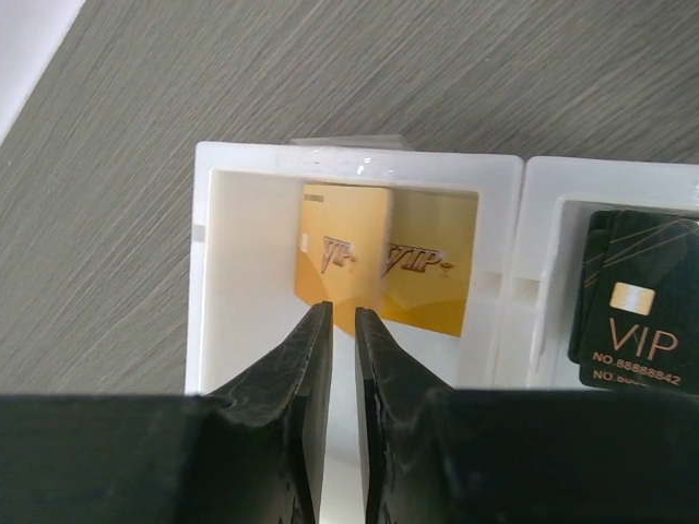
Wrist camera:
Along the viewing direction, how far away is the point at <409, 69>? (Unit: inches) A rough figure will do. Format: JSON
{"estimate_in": 9}
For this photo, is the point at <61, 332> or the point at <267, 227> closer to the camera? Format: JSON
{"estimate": "point at <267, 227>"}
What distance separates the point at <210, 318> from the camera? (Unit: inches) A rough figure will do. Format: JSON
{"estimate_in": 7}
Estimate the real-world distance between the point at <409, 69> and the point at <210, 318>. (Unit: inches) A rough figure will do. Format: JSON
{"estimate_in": 6}
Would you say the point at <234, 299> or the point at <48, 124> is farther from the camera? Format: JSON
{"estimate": "point at <48, 124>"}
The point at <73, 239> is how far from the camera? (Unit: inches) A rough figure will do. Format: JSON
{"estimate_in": 14}
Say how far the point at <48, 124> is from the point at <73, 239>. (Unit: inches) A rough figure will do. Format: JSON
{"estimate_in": 4}
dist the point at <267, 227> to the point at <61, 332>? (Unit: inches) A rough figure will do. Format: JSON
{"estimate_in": 11}
